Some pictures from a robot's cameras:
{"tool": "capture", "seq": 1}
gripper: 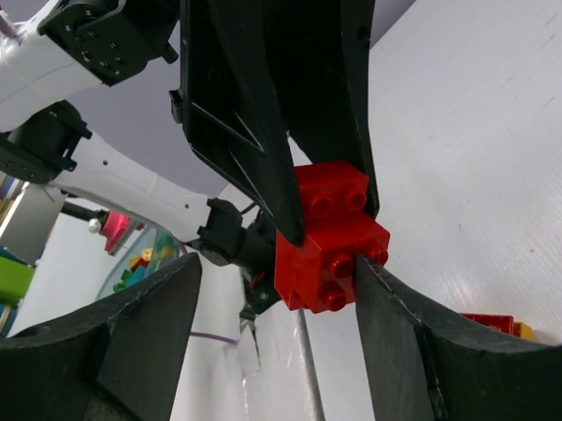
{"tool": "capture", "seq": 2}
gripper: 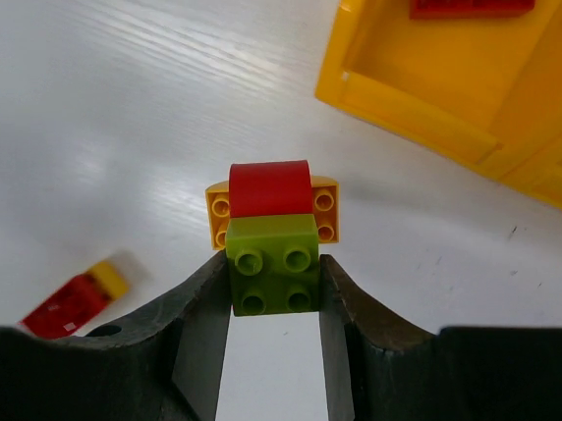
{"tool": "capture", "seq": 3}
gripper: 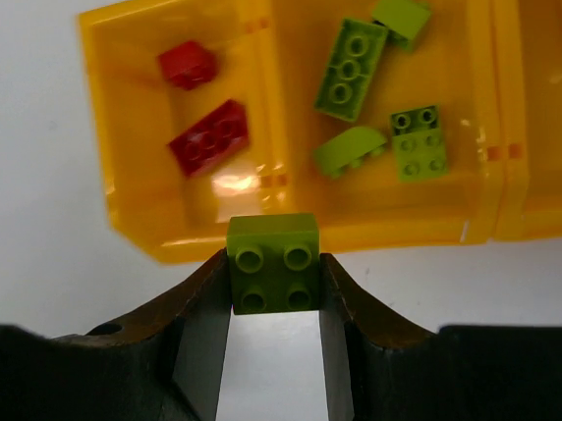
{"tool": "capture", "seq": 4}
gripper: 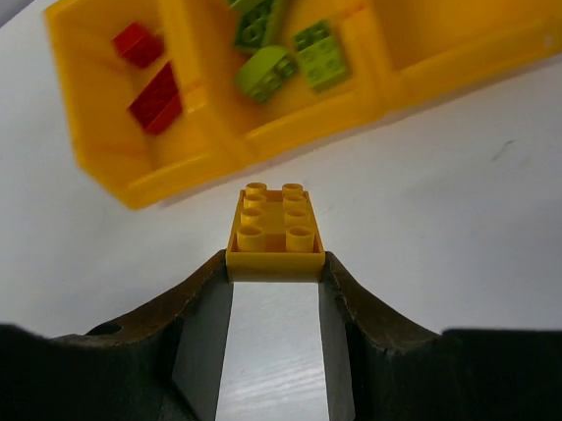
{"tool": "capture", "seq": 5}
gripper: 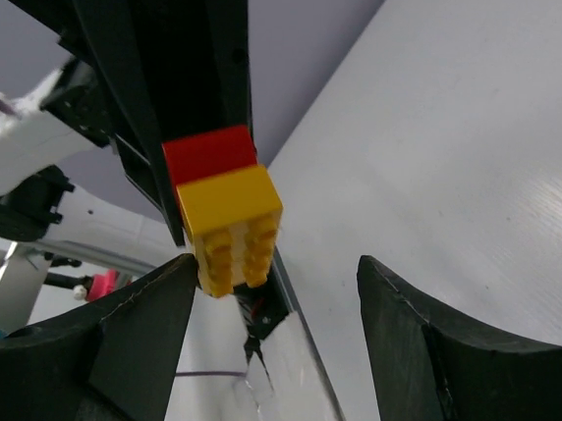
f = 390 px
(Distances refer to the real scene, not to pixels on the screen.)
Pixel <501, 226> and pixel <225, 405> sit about 52cm from each other.
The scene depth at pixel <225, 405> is 65cm.
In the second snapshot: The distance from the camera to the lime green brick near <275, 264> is 13cm.
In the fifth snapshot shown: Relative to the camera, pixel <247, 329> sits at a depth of 67cm.
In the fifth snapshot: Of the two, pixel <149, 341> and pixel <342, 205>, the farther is pixel <342, 205>.
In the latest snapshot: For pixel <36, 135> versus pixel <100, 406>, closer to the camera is pixel <100, 406>.
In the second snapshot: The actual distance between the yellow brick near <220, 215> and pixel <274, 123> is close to 11cm.
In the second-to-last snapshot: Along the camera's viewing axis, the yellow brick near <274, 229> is 15cm out.
